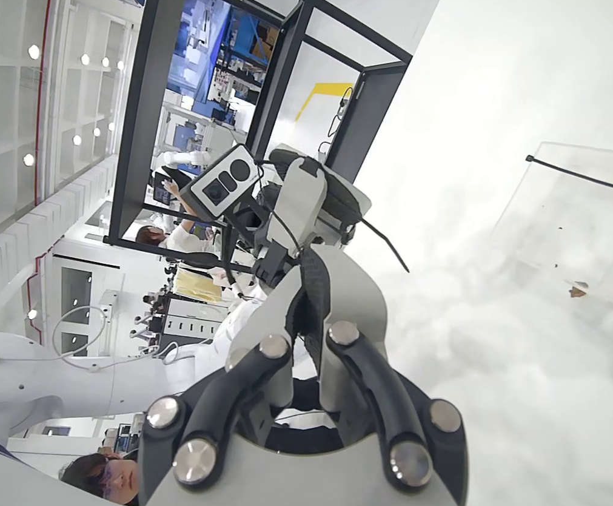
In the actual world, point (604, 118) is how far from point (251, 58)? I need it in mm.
2656 mm
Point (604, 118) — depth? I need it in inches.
8.1 in
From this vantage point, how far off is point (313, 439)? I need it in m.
1.035 m
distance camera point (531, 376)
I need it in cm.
22.9 cm
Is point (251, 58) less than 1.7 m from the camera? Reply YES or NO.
NO
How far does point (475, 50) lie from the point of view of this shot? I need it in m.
0.347 m
